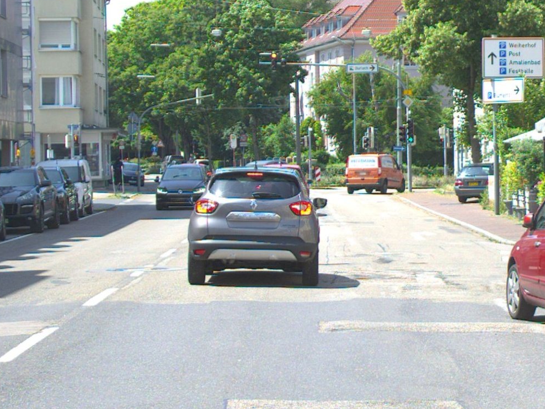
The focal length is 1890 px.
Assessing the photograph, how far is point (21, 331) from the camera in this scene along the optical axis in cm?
1790

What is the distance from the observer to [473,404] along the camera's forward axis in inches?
495

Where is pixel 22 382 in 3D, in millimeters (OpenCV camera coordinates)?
(-1780, 1257, 13517)

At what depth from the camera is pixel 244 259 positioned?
2442cm

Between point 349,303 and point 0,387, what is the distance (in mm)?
8932

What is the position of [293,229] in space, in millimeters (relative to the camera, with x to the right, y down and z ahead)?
(265, 320, 24251)

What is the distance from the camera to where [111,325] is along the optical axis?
18.5 metres

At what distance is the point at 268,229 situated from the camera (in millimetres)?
24258

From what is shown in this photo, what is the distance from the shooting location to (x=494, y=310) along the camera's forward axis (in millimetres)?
20468

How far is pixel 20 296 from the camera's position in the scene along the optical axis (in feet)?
76.4

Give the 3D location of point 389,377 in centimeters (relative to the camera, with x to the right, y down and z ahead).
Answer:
(87, 128, 1405)

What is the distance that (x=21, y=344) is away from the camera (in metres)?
16.7

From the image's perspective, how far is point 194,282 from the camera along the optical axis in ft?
82.5
